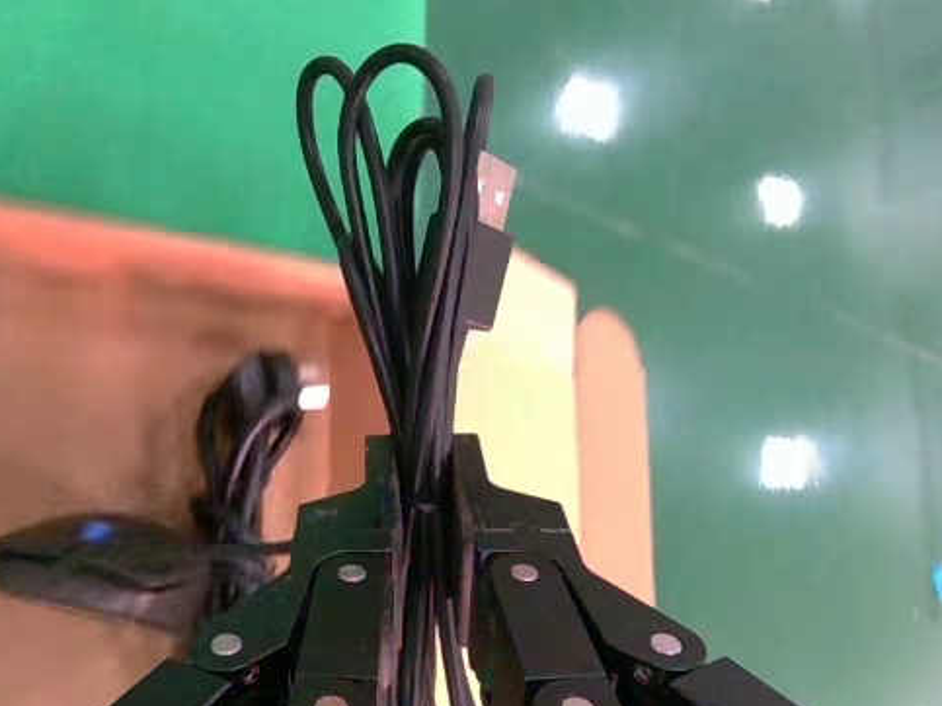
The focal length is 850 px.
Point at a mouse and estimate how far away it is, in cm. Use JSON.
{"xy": [102, 562], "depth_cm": 32.4}
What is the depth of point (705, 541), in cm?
55.9
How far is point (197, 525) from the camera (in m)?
0.354
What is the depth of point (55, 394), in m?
0.328
